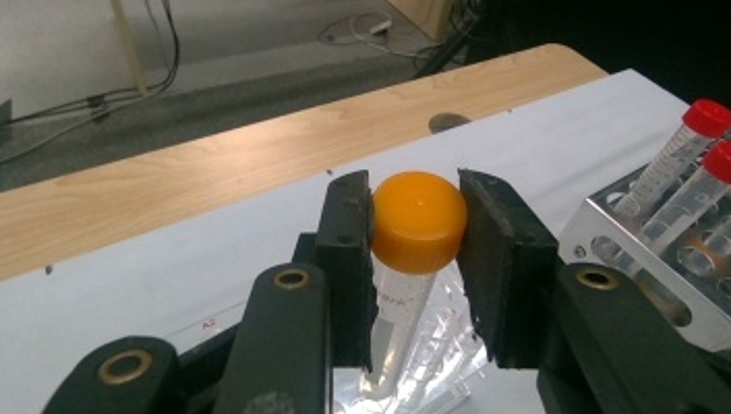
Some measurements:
ok so the surface at (278, 251) and the orange-capped tube @ (406, 265), which one is further away from the camera in this shot

the surface at (278, 251)

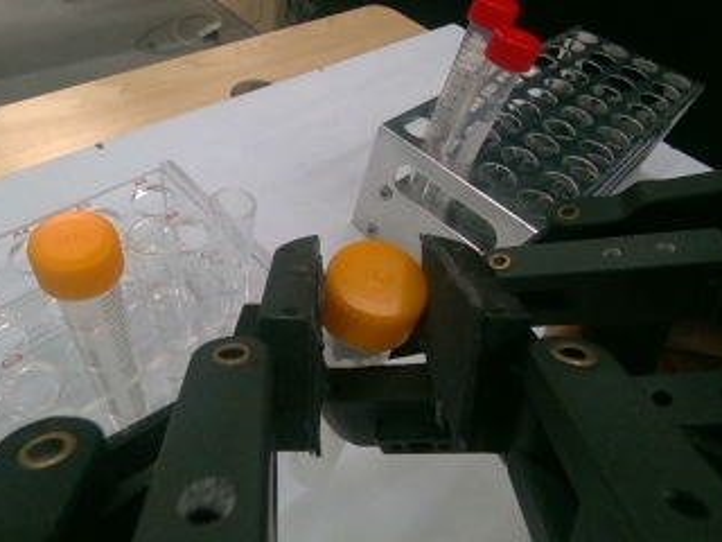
ok so the orange cap @ (375, 294) and the surface at (238, 269), which one is further away from the camera in this shot

the surface at (238, 269)

